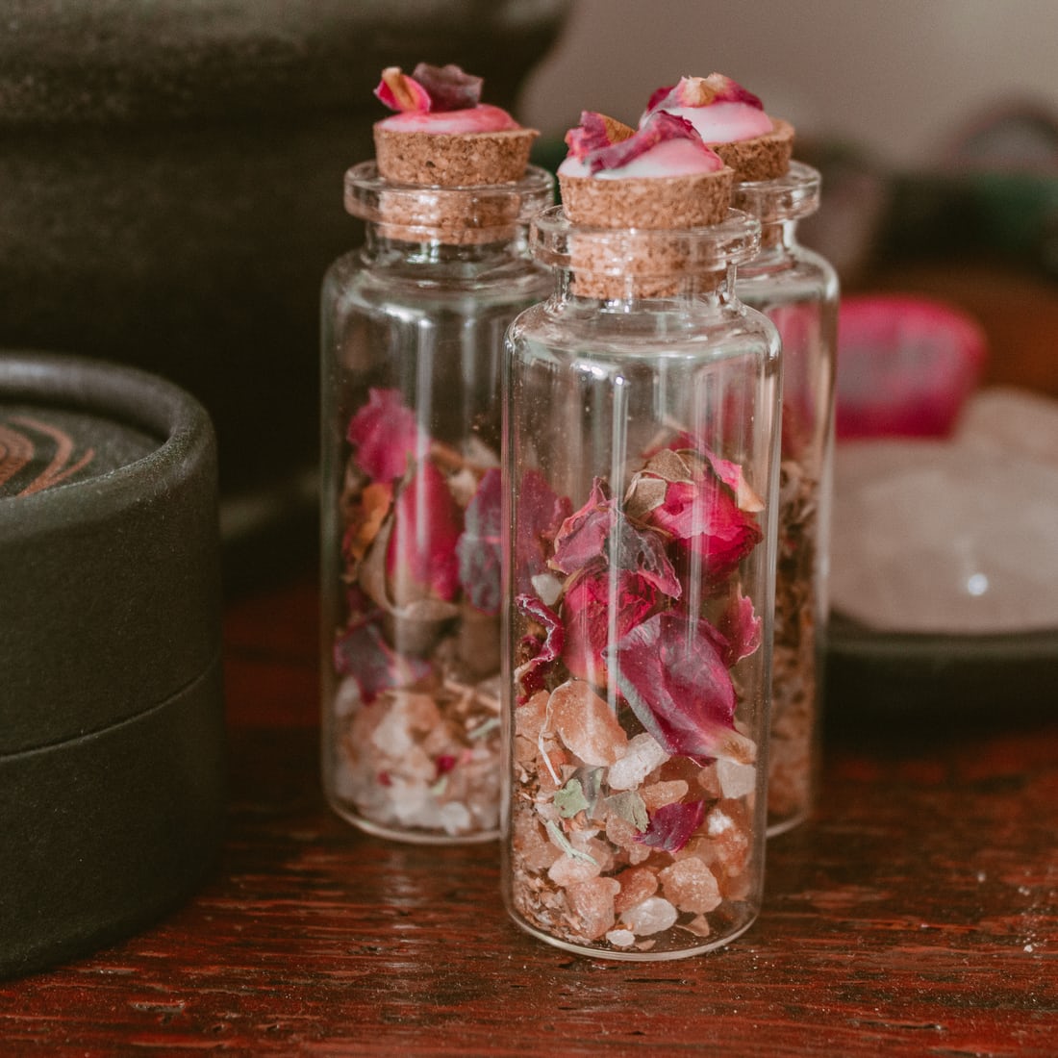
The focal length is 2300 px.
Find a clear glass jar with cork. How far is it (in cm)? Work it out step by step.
Location: (636, 559)
Edge pixels: (630, 959), (648, 127)
Size in pixels = √((648 - 630)² + (959 - 127)²) = 832 px
Physical size ≈ 7.2 cm
Depth = focal length × physical size / size in pixels = 2300 × 7.2 / 832 = 19.9 cm
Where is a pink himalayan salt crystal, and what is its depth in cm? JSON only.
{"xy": [588, 723], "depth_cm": 19.9}
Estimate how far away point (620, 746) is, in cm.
19.8
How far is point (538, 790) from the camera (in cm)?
20.4
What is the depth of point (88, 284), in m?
0.25
